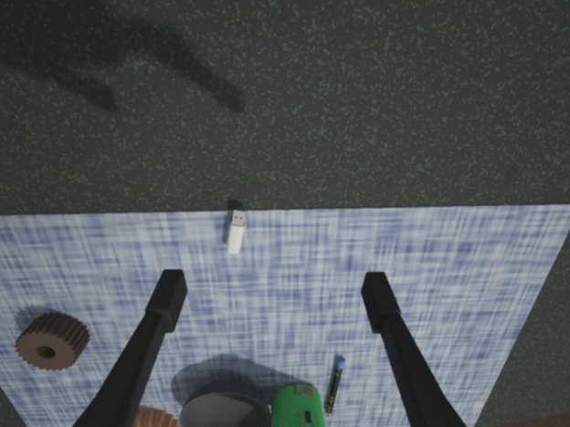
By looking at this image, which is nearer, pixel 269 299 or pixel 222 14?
pixel 222 14

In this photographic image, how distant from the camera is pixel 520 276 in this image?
10.14 inches

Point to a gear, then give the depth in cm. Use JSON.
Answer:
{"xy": [53, 336], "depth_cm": 23.5}

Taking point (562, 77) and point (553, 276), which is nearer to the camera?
point (562, 77)

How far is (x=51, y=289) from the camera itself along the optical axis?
0.789 ft

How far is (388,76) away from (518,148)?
111 millimetres

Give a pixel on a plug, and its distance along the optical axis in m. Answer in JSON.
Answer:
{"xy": [236, 231], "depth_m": 0.212}

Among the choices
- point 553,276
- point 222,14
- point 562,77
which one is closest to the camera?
point 222,14

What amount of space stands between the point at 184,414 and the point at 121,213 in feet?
0.689

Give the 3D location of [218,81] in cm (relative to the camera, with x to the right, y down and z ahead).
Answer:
(-4.1, -8.2, 18.0)

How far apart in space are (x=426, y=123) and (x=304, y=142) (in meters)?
0.083

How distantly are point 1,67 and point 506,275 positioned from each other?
397 mm

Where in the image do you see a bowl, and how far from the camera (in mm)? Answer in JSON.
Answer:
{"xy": [226, 409], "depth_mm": 315}

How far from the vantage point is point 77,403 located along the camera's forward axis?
12.03 inches

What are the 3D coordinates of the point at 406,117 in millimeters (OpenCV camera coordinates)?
(81, -64, 194)

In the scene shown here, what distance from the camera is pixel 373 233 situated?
0.757ft

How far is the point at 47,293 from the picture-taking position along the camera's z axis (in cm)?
24.2

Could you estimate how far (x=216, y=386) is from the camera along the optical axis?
0.901 feet

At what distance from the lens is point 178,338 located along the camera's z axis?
10.69 inches

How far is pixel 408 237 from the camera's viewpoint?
234 millimetres

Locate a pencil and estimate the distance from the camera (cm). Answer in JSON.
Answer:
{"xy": [335, 384], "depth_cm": 30.0}
